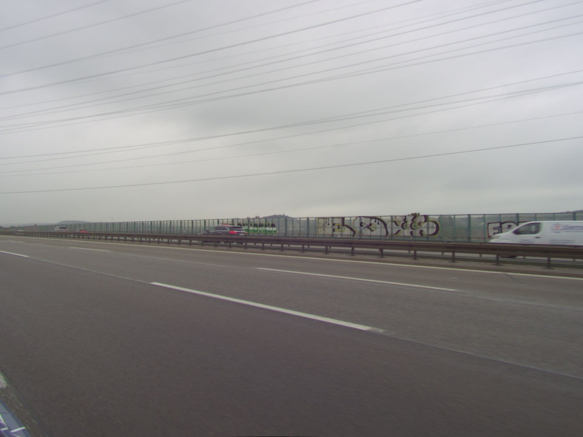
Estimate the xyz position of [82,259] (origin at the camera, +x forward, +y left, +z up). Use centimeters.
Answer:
(1697, 999, -190)

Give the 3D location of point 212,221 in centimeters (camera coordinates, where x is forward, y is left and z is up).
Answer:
(5427, 1185, -39)

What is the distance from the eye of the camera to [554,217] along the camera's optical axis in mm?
27380

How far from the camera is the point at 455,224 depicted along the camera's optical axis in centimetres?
3182

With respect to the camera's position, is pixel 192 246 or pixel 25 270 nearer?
pixel 25 270

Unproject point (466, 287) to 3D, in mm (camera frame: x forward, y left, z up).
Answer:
(8579, -4041, -1546)

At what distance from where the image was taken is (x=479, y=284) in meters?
9.06

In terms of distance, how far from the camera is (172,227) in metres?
61.2

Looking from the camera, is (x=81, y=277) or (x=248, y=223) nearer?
(x=81, y=277)

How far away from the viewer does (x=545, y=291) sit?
26.5 ft

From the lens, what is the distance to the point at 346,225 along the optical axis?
128ft

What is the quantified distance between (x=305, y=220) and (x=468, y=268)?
30918 millimetres

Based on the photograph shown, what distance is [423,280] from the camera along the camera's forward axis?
9.62m

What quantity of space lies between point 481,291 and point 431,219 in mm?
26397

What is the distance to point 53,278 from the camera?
10670 millimetres

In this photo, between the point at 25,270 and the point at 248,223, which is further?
the point at 248,223

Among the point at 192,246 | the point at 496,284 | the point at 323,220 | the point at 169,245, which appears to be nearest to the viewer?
the point at 496,284

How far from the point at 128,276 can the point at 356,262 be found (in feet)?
26.6

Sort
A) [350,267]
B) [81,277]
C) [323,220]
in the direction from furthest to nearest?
[323,220], [350,267], [81,277]

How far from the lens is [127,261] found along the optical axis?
15.6 metres

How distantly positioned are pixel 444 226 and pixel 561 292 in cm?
2568

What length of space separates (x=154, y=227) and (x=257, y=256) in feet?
176

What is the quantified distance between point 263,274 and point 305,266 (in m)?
2.48
